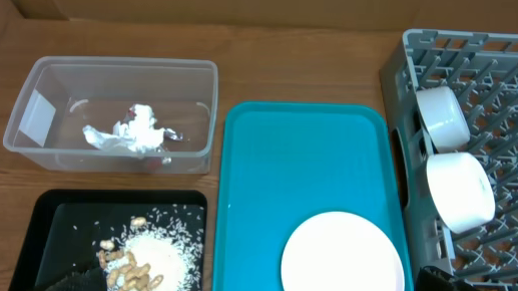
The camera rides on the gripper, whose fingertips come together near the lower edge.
How far must the end effector move forward until its tips are level with the cup at (461,190)? (Unit: cm)
29.3cm
Find the left/right offset of the cup at (461,190) relative to the tips of the gripper. (Unit: cm)
right: 26.2cm
